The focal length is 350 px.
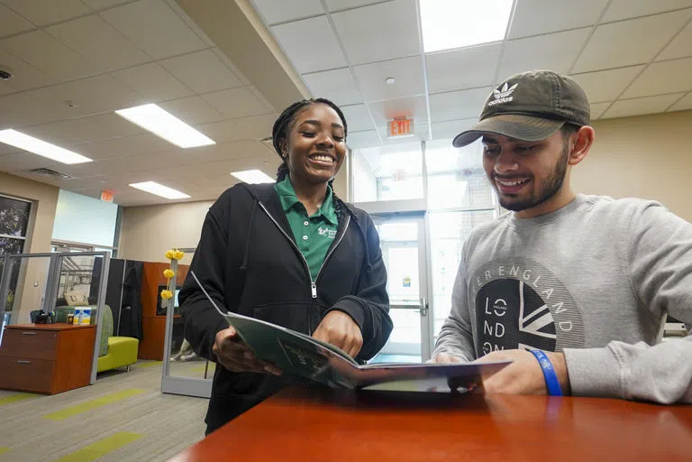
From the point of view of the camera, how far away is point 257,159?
558 centimetres

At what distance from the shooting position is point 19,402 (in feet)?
11.4

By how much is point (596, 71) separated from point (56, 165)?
7504 mm

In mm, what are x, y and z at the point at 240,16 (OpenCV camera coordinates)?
(-748, -1513, 2467)

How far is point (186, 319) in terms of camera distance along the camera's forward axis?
0.81 metres

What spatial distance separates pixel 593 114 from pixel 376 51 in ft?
8.75

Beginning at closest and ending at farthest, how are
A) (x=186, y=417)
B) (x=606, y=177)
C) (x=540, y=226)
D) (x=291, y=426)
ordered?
(x=291, y=426) < (x=540, y=226) < (x=186, y=417) < (x=606, y=177)

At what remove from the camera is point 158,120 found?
4277 millimetres

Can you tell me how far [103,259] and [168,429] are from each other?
8.30 ft

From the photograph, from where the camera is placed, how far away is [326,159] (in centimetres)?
105

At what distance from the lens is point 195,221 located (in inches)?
322

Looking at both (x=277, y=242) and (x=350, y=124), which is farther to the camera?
(x=350, y=124)

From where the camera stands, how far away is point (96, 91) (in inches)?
142

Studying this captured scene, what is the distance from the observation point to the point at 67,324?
4.17 m

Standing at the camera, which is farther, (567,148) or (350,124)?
(350,124)

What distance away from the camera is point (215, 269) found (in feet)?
2.89

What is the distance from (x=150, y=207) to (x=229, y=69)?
6532mm

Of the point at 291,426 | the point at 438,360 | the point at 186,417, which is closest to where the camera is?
the point at 291,426

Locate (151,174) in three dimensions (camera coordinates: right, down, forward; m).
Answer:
(-3.49, -1.01, 6.27)

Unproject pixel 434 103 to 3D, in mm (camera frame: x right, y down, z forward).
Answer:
(973, -1397, 3824)

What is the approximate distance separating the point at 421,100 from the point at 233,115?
217 centimetres

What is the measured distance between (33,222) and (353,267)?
8392mm

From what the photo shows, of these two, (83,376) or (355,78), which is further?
(83,376)
